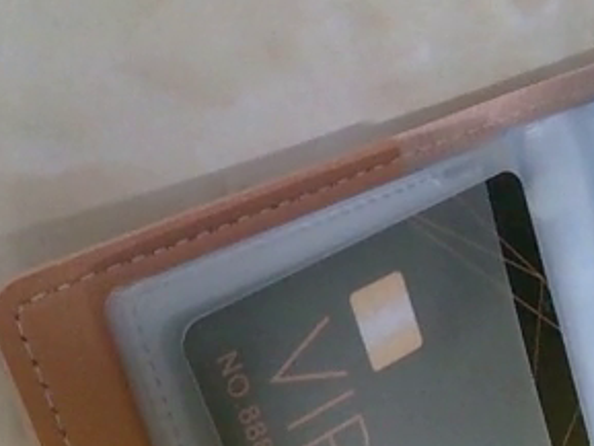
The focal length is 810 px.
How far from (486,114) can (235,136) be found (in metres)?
0.041

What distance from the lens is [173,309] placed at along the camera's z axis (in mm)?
92

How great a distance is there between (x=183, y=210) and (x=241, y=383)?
0.077 feet

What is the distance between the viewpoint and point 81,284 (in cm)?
9.2

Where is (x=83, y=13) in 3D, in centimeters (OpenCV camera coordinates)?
(-2.5, -2.4, 9.8)

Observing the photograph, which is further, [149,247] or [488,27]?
[488,27]

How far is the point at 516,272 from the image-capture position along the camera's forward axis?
0.114 m

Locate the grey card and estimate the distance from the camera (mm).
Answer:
(403, 432), 105 mm

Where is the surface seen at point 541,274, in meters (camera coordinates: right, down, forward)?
(0.035, 0.007, 0.116)

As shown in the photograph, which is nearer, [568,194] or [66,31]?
[66,31]

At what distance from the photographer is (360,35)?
0.377ft

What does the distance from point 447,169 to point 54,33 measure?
0.052 m

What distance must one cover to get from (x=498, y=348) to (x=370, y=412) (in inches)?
0.87

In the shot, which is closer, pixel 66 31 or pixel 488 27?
pixel 66 31

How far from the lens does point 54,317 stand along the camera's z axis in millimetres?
90

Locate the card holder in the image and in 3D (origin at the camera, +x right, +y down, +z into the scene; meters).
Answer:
[64, 414], at (-0.026, 0.022, 0.090)

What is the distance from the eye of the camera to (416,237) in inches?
4.15

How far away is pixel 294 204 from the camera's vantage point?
108 mm

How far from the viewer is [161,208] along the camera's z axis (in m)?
0.102
